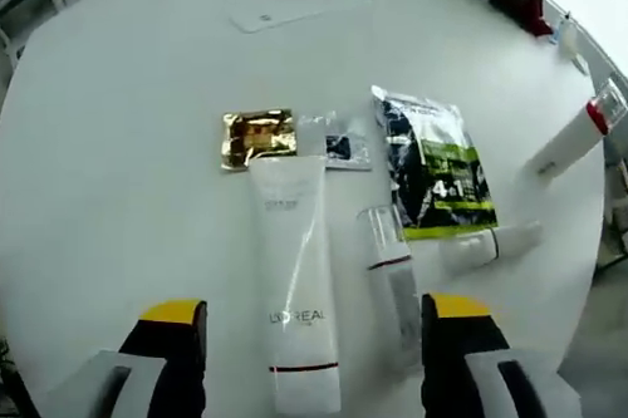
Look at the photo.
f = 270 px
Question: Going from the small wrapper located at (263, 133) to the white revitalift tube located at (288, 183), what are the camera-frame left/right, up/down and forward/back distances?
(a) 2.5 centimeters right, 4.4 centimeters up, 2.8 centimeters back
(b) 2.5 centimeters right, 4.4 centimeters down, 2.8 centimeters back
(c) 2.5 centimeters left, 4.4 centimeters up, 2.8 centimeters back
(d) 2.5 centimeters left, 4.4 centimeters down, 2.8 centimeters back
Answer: b

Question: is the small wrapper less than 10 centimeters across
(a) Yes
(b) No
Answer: a

